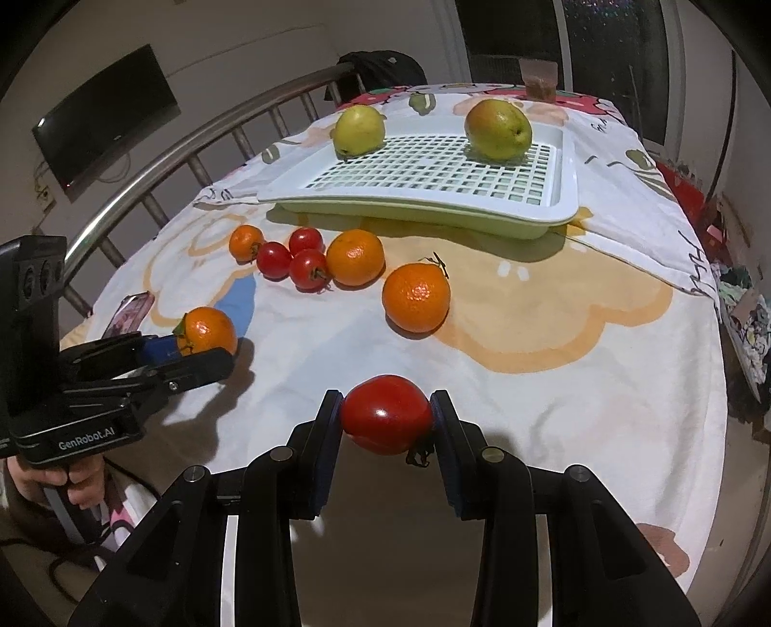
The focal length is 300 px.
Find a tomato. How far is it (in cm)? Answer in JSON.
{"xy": [386, 412], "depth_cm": 9.8}
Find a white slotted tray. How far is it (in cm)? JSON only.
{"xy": [424, 164], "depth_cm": 28.7}
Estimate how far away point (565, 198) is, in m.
0.16
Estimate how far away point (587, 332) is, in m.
0.14
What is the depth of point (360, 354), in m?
0.17
